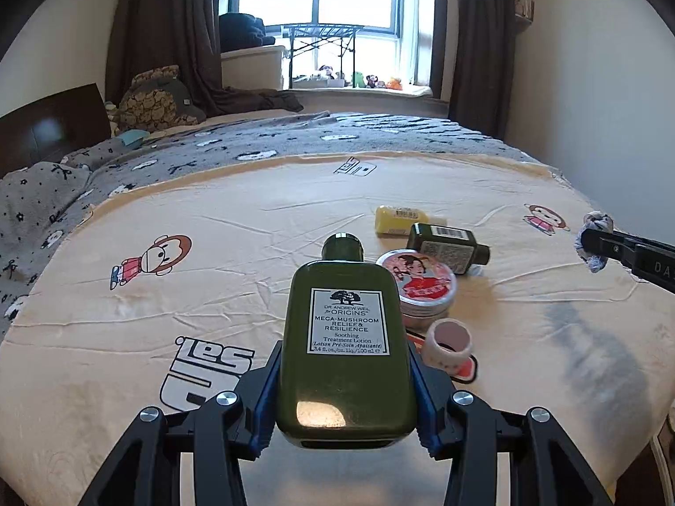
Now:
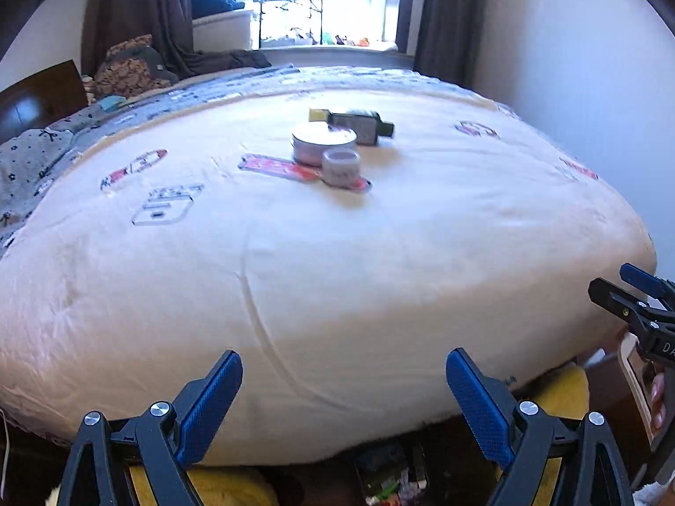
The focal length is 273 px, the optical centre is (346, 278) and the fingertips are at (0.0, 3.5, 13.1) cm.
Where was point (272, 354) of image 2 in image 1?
out of view
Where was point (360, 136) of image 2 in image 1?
[452, 268]
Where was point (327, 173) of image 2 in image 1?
[432, 359]
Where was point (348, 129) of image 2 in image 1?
[443, 267]
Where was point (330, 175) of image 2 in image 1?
[436, 364]
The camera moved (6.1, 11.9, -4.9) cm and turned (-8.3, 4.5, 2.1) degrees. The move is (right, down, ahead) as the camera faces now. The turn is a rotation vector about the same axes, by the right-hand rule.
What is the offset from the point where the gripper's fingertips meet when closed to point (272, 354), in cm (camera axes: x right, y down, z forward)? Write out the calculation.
Match in image 1: out of view, so can't triangulate
Depth ~ 14.1 cm
Right of the camera ~ -4.0 cm
Down from the camera ~ 4.2 cm
From the fingertips = (right, down, depth) - fingertips = (-4.0, 4.2, 14.1) - (0.0, 3.5, 13.1) = (-4.0, 0.7, 1.0) cm
Would the fingertips close on that exact spot? maybe
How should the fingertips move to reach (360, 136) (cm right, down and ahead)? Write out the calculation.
Match in image 1: (452, 268)
Lens distortion: too large to triangulate
Depth ~ 29.4 cm
Right of the camera ~ 1.7 cm
Down from the camera ~ -16.9 cm
From the fingertips = (right, down, depth) - fingertips = (1.7, -16.9, 29.4) - (0.0, 3.5, 13.1) = (1.7, -20.4, 16.3) cm
Would the fingertips close on that exact spot? no
